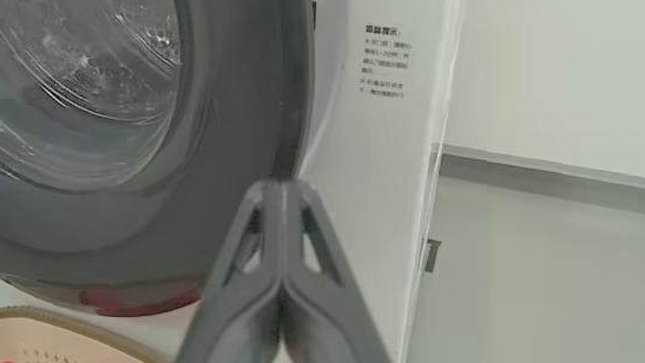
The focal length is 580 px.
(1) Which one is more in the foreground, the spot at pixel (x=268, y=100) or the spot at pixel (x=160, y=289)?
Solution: The spot at pixel (x=268, y=100)
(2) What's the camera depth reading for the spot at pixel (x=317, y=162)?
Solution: 15.3 inches
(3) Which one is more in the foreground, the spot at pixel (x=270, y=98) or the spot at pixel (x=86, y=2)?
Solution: The spot at pixel (x=270, y=98)
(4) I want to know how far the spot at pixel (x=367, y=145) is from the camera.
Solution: 14.7 inches
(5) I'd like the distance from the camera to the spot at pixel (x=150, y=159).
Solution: 15.8 inches
